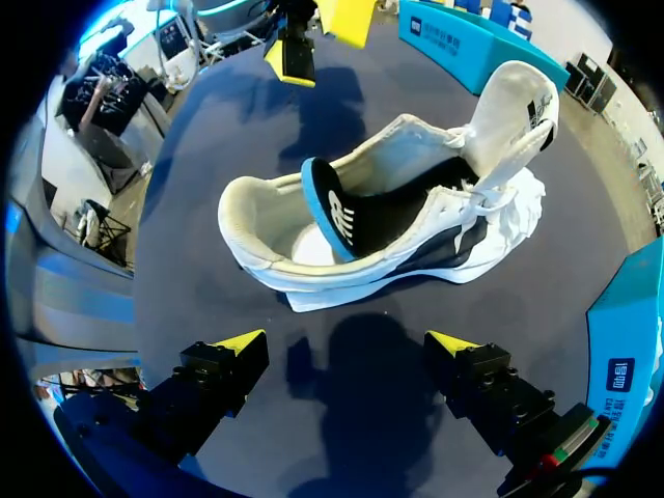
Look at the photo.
Find the depth of the surface at column 315, row 281. No need to be exact.
=> approximately 12 centimeters
Out of the surface at column 190, row 339 and the surface at column 281, row 162, which is closer in?
=> the surface at column 190, row 339
More than 9 centimeters between the camera and the surface at column 518, row 363?
=> yep
What's the distance to the surface at column 304, row 426 from the camera position? No need to be exact.
=> approximately 16 centimeters
Tell me how far into the scene the surface at column 174, row 299 sits, measured from the camera. No need to be exact.
=> approximately 21 centimeters
Please estimate how far the surface at column 304, row 426 lies from the surface at column 518, row 363. No need to be exact.
=> approximately 23 centimeters
